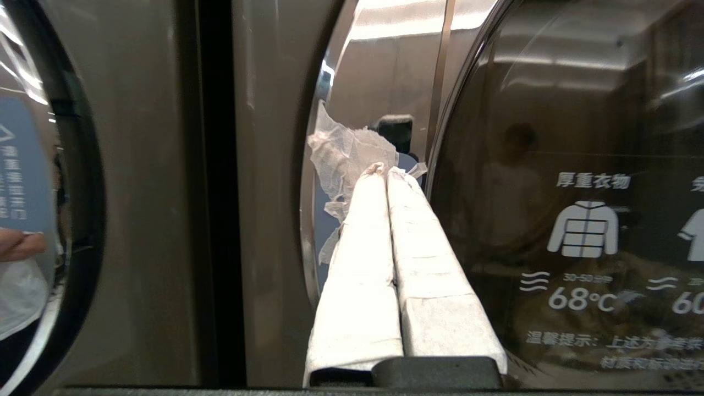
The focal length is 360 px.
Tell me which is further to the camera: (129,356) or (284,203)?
(129,356)

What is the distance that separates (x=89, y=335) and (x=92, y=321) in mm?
14

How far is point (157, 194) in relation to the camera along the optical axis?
0.295m

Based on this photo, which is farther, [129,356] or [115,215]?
[129,356]

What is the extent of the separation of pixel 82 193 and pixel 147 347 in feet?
0.487

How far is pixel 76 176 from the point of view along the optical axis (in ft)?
0.908

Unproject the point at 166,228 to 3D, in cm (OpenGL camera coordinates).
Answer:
(-15.6, -2.2, -30.0)

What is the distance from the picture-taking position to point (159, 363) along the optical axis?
1.082 feet

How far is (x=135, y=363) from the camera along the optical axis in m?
0.331

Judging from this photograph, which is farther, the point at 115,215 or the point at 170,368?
the point at 170,368

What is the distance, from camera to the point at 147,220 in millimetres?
300

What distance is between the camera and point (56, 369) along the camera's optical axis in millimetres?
317

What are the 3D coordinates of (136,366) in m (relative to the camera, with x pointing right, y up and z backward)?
(-0.201, -0.153, -0.332)

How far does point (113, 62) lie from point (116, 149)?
6.5cm

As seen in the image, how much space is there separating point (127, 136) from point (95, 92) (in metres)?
0.038

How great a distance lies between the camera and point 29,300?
11.30 inches

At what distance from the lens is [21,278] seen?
0.283 meters

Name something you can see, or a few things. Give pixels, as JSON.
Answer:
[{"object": "door glass", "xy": [550, 220]}]
